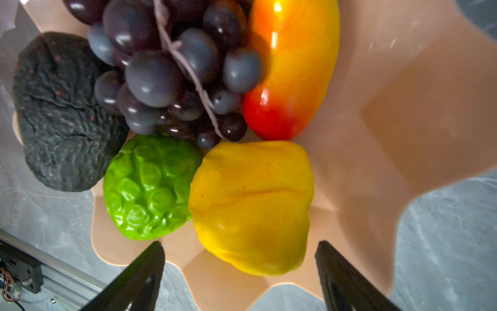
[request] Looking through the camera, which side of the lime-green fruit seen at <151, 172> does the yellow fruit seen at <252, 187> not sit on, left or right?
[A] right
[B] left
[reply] [B] left
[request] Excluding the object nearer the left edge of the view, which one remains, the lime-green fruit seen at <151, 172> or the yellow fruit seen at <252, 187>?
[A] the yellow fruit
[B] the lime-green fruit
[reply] [A] the yellow fruit
